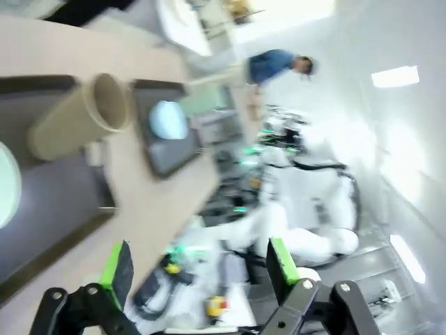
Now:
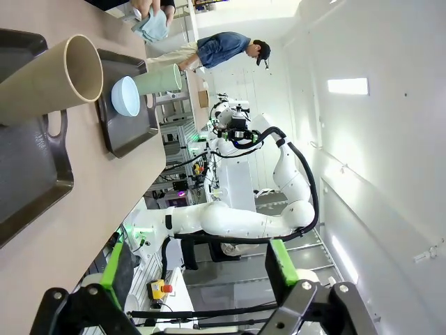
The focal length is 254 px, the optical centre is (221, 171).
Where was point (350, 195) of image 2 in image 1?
[411, 192]
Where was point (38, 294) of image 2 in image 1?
hidden
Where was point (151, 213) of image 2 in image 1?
[206, 231]
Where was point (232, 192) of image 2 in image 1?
[292, 203]
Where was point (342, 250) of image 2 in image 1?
[407, 250]
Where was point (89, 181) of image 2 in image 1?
[136, 205]
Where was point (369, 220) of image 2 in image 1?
[431, 217]
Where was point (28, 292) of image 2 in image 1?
hidden
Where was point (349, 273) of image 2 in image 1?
[415, 274]
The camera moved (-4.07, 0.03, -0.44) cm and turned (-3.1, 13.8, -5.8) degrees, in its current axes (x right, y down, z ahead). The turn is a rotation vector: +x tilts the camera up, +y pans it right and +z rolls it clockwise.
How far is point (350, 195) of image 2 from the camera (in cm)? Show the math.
Same point in image 1: (411, 192)
Lens distortion: too large to triangulate
Depth by eye ≈ 297.9 cm
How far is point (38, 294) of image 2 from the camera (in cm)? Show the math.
Same point in image 1: hidden, so can't triangulate
Depth by eye ≈ 28.3 cm
